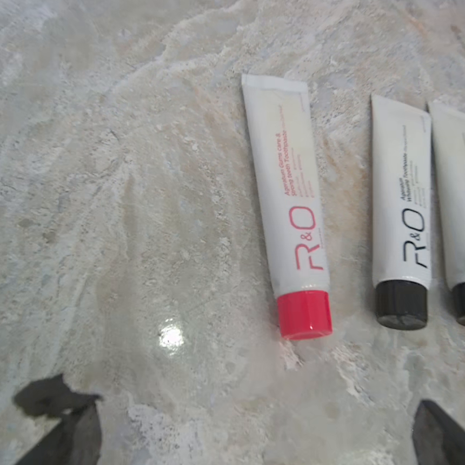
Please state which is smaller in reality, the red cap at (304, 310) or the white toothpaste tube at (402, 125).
red cap

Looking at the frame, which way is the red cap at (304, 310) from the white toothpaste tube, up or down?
down

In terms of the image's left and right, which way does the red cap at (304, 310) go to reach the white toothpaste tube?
right

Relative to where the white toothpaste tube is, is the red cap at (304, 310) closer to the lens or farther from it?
closer

